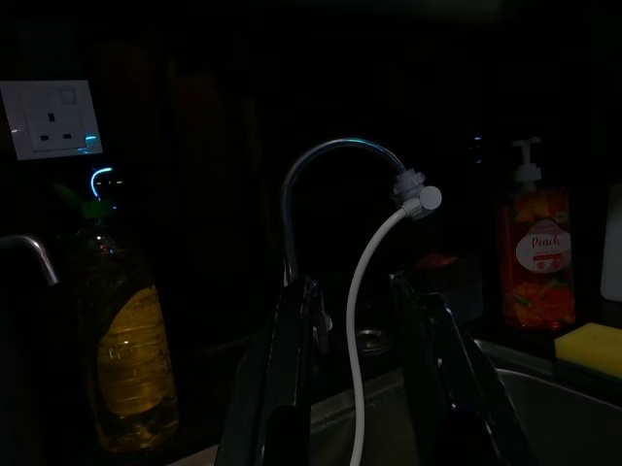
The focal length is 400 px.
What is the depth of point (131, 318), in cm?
40.3
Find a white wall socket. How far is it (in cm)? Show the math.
Location: (51, 114)
Opposite edges: (47, 82), (54, 156)
Span in the image = √((54 - 47)² + (156 - 82)²) = 74 px
Actual span ≈ 7.7 cm
Depth = focal length × actual span / span in the image = 400 × 7.7 / 74 = 41.6 cm
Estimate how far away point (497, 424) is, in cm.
6.1
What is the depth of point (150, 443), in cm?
40.6
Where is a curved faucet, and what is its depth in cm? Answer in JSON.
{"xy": [387, 155], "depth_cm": 46.5}
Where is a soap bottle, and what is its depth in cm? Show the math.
Location: (535, 220)
Opposite edges: (529, 140), (539, 328)
Span in the image = √((539 - 529)² + (328 - 140)²) = 188 px
Actual span ≈ 26.8 cm
Depth = focal length × actual span / span in the image = 400 × 26.8 / 188 = 57.0 cm
